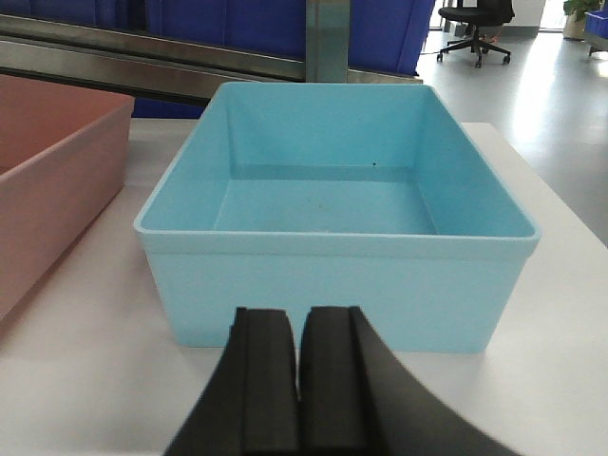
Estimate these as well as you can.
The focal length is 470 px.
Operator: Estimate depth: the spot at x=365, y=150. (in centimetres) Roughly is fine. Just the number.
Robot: 57
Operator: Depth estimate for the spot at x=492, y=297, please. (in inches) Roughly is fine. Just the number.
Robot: 12
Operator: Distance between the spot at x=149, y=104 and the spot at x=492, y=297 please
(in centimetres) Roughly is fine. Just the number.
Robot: 64
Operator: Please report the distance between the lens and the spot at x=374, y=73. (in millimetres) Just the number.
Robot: 753
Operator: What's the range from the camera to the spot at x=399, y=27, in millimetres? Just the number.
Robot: 739
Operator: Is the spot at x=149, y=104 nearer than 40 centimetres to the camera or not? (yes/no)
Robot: no
